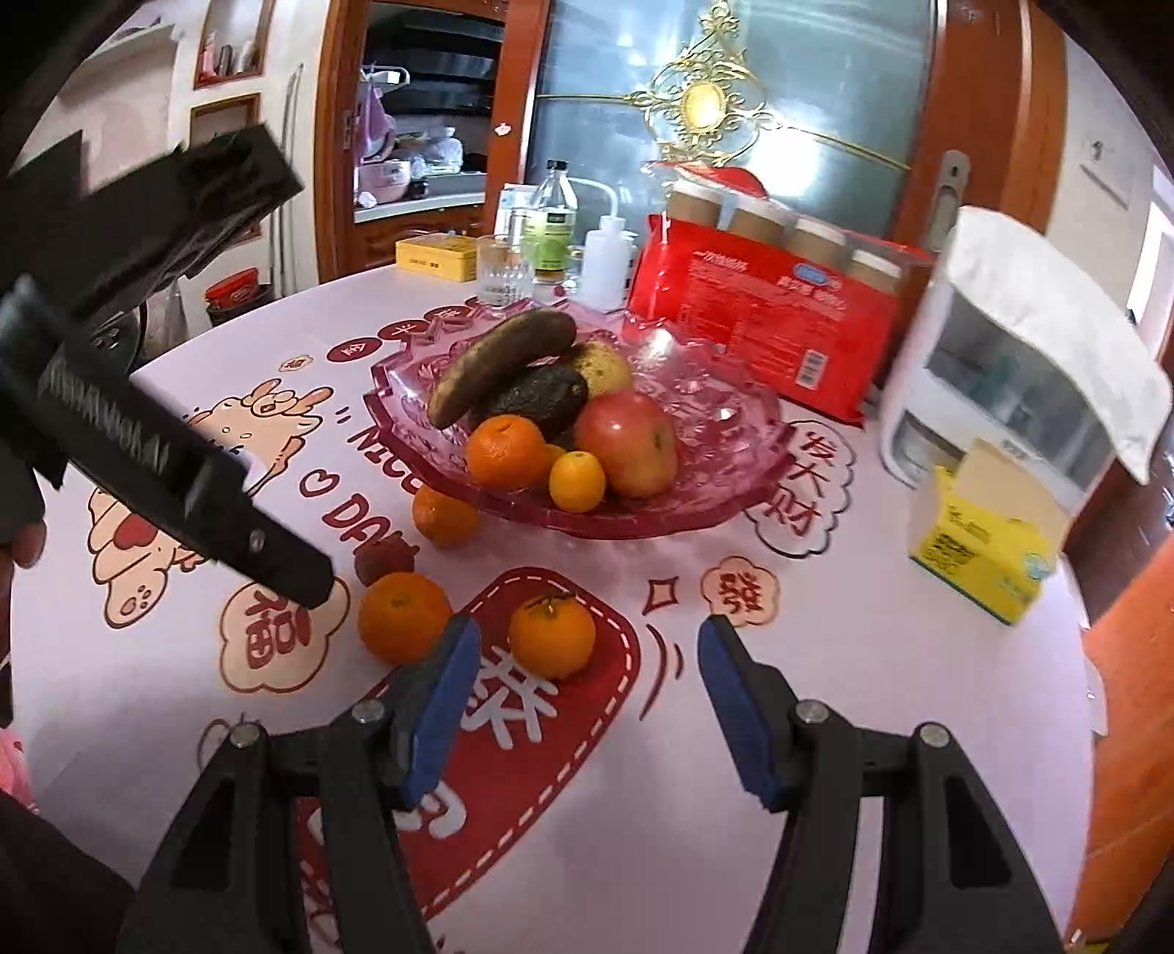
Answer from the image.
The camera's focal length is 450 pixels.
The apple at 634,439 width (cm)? Something like 7.0 cm.
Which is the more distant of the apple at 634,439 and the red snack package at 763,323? It's the red snack package.
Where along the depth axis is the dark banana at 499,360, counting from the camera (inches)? That's 9.9 in.
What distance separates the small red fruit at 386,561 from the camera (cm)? It's about 21.6 cm away.
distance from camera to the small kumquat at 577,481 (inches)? I'd say 9.6 in.
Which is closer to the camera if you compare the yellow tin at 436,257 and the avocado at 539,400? That would be the avocado.
